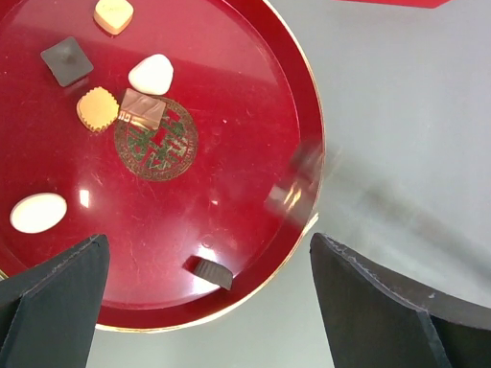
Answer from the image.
Hooking the dark square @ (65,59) and towing it rightward across the picture would take it which way, away from the centre or toward the centre? -> toward the centre
In a 1x2 grid whose cells are indexed by decreasing x, which cell contains the dark square, column 1 or column 0? -> column 1
